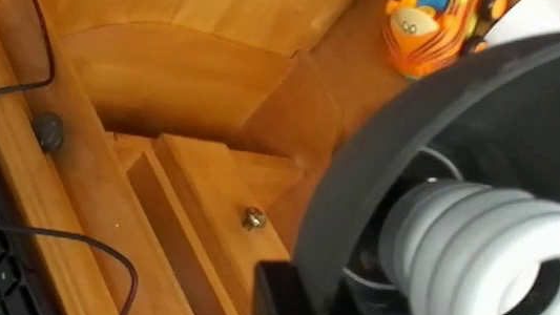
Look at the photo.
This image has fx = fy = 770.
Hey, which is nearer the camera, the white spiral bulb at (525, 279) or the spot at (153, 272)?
In this photo, of the white spiral bulb at (525, 279) and the spot at (153, 272), the one closer to the camera is the white spiral bulb at (525, 279).
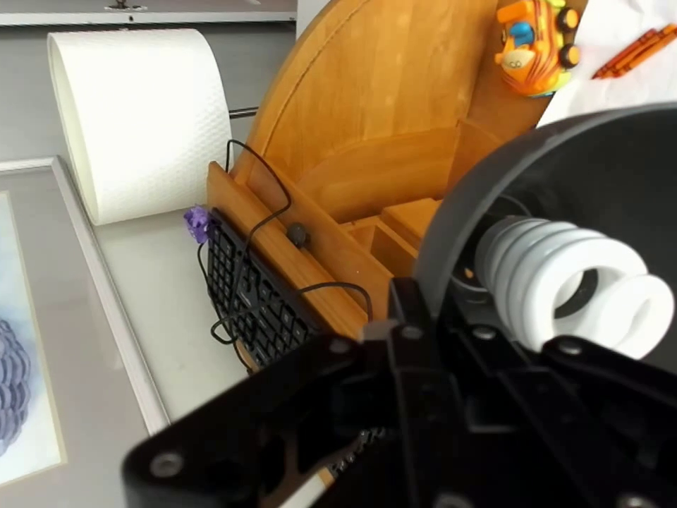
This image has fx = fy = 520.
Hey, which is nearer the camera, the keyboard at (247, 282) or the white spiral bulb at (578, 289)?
In this photo, of the keyboard at (247, 282) and the white spiral bulb at (578, 289), the one closer to the camera is the white spiral bulb.
